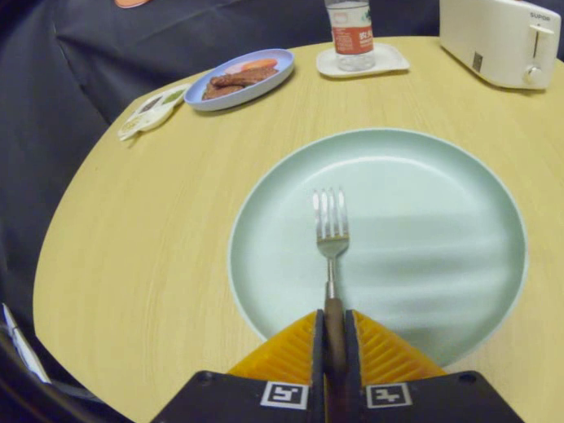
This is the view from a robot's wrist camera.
camera to the white toaster distance pls
Tell me briefly. (Use "N/A" if it's out of view.) Answer: 162 millimetres or so.
Locate the pale green plate with one point. (Use "N/A" if it's out of view.) Answer: 430,228
How far does the spot at pixel 222,81 sit from the fork at 332,228? Tell me briefly. (Use "N/A" if it's out of view.) Answer: approx 361 millimetres
Find a small white tray and give the pixel. (Use "N/A" if it's out of view.) Answer: 381,59
